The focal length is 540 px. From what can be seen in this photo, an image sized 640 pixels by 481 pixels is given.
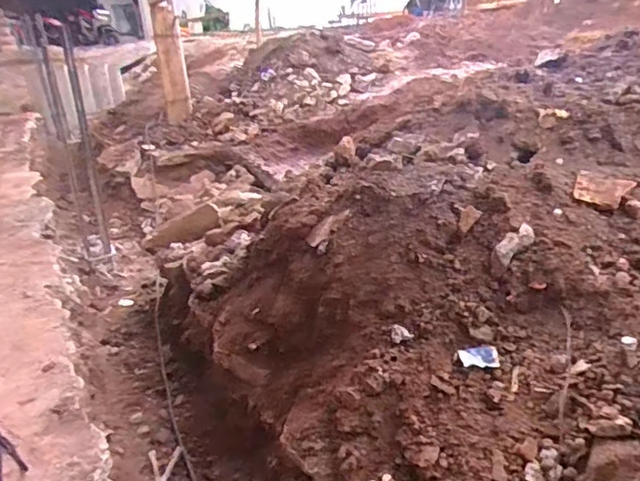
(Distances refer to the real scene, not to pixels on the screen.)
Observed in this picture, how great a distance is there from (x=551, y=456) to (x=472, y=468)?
0.346ft

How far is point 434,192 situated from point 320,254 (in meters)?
0.25

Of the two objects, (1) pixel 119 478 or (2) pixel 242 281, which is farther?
(2) pixel 242 281

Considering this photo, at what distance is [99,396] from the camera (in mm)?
1393

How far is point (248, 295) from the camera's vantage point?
3.989 ft

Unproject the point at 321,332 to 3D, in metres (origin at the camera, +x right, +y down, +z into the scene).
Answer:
(0.004, 0.175, 1.023)

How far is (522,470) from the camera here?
2.382 feet

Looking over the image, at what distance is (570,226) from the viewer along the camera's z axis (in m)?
0.89

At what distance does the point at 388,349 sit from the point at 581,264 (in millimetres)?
334

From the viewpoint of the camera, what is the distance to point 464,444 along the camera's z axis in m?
0.77

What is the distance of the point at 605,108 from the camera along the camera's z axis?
983 mm

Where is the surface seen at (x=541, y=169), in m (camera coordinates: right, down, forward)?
(0.408, -0.131, 0.983)

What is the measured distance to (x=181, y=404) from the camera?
4.744 ft

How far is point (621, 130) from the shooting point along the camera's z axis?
967mm

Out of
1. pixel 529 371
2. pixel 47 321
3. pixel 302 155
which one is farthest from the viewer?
pixel 302 155

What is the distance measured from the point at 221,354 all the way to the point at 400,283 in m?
0.49

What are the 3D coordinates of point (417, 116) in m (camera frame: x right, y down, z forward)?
(0.226, -0.285, 1.236)

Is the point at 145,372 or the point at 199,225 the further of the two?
the point at 199,225

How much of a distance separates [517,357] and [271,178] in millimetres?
1879

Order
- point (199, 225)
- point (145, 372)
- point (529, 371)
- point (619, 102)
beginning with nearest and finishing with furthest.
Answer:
point (529, 371)
point (619, 102)
point (145, 372)
point (199, 225)

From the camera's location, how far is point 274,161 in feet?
8.87

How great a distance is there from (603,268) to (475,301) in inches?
7.86

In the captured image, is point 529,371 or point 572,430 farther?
point 529,371
